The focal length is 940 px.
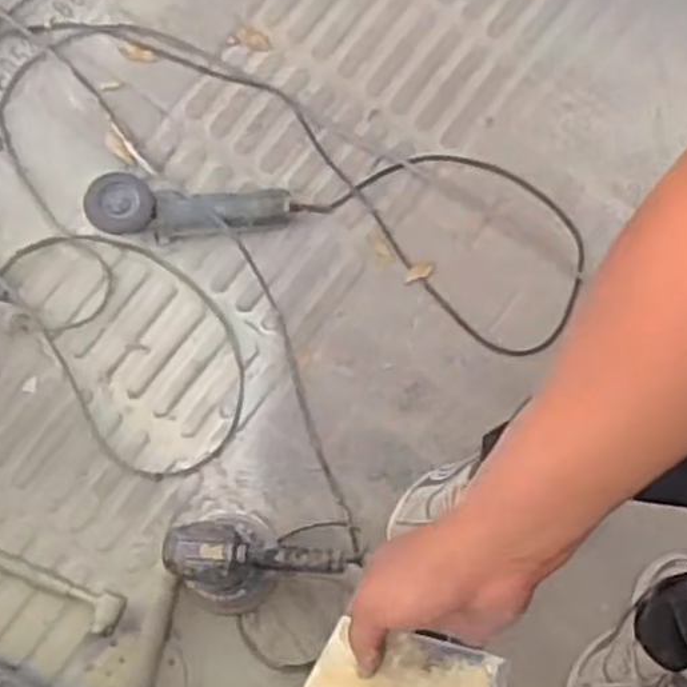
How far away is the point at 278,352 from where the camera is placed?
1.386 metres

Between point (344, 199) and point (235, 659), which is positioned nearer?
point (235, 659)

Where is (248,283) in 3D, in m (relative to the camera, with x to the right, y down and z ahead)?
(-0.142, -0.086, 1.398)

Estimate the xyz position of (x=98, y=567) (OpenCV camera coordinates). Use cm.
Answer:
(-34.8, 31.9, 129.0)

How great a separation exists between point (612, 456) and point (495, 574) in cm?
10.2

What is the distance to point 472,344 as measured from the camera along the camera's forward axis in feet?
4.612

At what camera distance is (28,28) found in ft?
4.981

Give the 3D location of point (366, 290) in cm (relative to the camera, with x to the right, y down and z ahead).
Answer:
(3.3, -7.7, 142.4)

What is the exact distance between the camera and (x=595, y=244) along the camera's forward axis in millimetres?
1503

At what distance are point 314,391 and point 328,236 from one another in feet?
0.787

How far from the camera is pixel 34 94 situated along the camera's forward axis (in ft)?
4.835

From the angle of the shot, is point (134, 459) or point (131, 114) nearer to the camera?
point (134, 459)

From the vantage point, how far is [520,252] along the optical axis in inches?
57.83

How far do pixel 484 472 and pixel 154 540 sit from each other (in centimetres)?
89.3

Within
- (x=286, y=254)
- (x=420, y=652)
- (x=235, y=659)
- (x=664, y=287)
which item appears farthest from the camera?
(x=286, y=254)

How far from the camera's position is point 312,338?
140.0 centimetres

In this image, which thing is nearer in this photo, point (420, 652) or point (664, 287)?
point (664, 287)

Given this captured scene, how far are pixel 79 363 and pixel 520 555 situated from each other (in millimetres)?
980

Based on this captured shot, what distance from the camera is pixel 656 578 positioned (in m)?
1.311

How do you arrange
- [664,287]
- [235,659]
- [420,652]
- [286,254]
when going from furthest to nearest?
[286,254] > [235,659] > [420,652] > [664,287]

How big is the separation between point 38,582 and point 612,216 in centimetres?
102.3

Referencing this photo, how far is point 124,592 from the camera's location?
1281mm

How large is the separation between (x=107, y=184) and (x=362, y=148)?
1.299 feet
